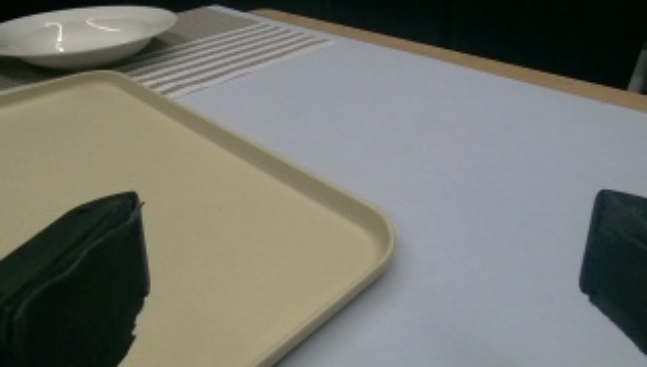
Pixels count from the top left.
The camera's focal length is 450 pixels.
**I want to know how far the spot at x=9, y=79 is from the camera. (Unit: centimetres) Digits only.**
45.4

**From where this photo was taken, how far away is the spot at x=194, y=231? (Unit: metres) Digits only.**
0.253

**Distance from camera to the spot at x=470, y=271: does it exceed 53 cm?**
nope

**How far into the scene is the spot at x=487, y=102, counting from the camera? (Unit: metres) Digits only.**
0.401

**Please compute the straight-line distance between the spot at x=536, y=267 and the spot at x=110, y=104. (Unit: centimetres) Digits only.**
36.3

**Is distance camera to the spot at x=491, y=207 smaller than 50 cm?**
yep

